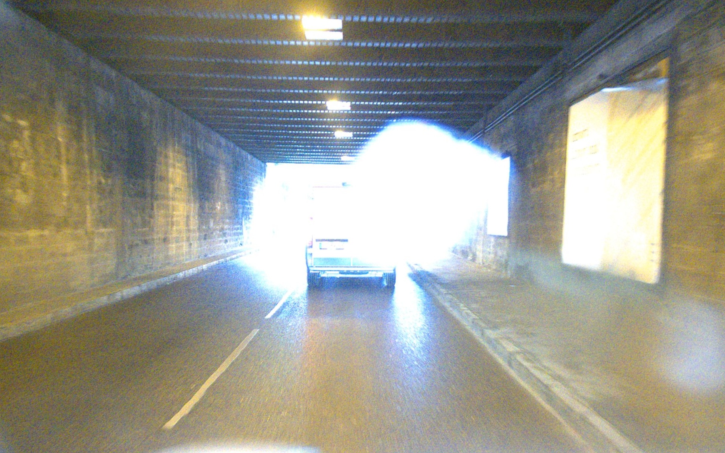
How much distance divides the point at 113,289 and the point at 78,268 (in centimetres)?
73

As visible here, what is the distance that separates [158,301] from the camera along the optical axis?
11.7 m

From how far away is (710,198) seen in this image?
6.56m

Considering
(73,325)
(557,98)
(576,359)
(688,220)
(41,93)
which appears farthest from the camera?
(557,98)

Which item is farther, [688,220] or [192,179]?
[192,179]

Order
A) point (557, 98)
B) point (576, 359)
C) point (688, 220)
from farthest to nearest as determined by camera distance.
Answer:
1. point (557, 98)
2. point (688, 220)
3. point (576, 359)

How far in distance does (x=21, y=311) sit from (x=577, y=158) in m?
8.76

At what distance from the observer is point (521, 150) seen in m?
14.7

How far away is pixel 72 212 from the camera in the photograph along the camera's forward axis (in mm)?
11567

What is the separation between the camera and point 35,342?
8170mm

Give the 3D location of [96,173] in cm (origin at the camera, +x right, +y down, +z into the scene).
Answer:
(-512, -97, 1268)

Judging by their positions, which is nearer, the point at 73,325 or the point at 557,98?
the point at 73,325

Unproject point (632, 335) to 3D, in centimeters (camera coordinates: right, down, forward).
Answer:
(307, 119, 738)

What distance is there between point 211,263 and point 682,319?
47.8ft

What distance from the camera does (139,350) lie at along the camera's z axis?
7634 millimetres

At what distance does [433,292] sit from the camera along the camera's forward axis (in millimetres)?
13066

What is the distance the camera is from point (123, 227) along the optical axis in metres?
14.1

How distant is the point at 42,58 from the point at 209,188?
1143 centimetres

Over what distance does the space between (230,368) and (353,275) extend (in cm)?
774

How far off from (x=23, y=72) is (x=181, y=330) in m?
4.56

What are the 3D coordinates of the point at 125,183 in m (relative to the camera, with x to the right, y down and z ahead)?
(-5.11, -0.89, 14.17)

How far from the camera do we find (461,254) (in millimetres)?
22451

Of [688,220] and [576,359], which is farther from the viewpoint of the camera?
[688,220]
